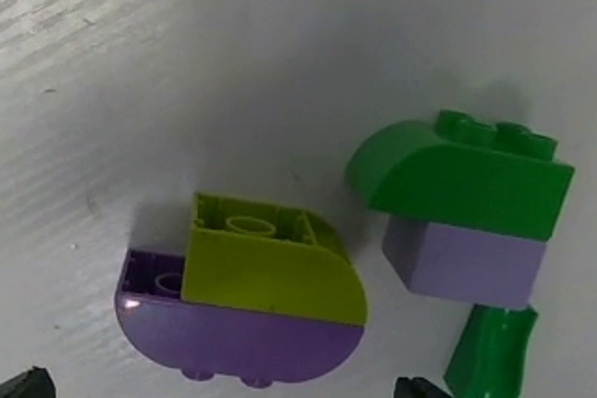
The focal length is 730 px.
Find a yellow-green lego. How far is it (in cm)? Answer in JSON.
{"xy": [263, 258], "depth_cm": 17.7}
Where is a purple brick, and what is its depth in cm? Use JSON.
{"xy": [443, 260], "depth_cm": 18.0}
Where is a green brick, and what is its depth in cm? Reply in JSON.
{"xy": [467, 174], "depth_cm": 17.2}
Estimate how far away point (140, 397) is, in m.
0.226
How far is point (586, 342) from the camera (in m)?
0.226
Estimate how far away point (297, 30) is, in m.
0.185
